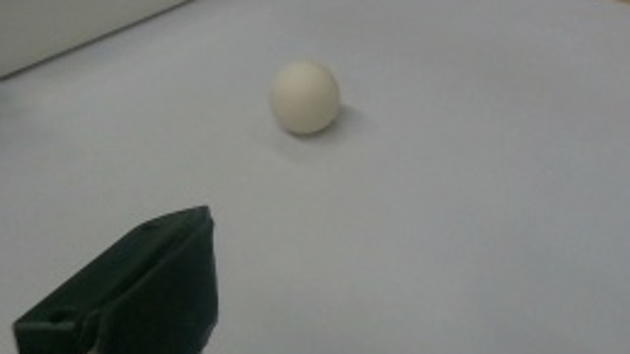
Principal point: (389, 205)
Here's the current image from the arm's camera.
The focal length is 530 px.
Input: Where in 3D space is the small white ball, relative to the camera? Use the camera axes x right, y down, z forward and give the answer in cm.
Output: (-4.4, -6.1, 28.1)
